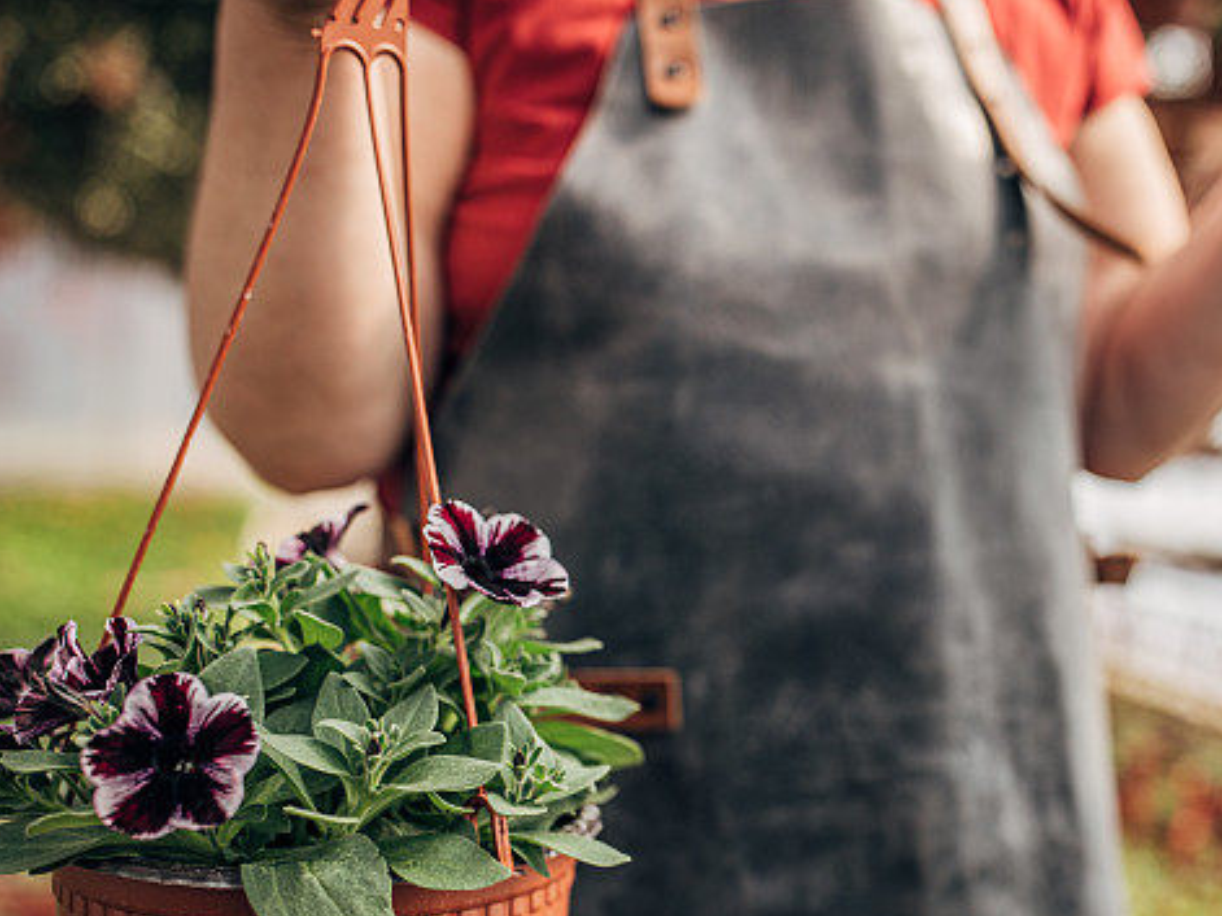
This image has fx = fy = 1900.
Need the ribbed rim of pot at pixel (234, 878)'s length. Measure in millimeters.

217 millimeters

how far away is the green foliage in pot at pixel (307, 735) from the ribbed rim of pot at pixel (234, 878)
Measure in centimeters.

8 centimeters

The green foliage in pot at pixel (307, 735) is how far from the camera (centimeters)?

85 centimeters

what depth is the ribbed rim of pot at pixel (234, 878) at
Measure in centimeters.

79 centimeters

